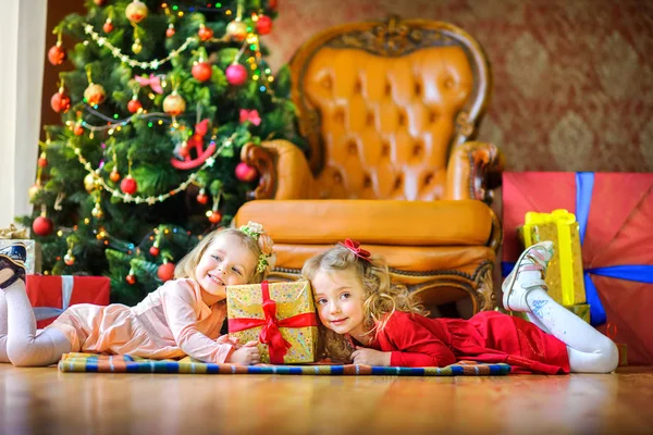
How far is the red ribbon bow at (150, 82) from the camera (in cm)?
316.4
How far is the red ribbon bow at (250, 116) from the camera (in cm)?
321.9
